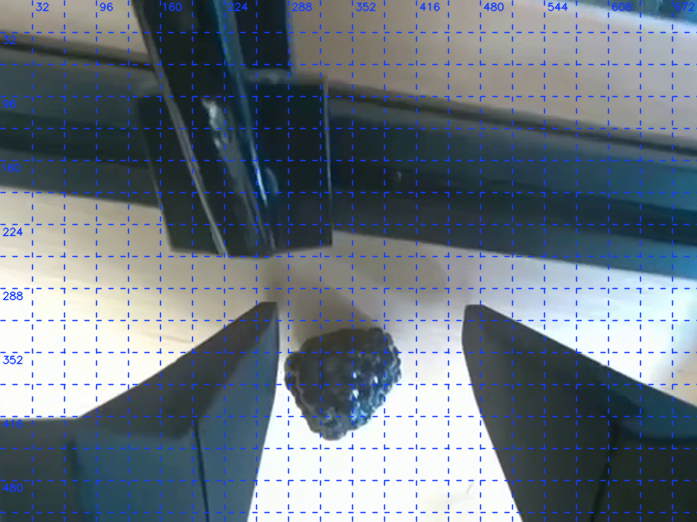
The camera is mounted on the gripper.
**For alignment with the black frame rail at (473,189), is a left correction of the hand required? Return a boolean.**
false

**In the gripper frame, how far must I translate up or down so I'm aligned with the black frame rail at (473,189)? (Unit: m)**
up 0.04

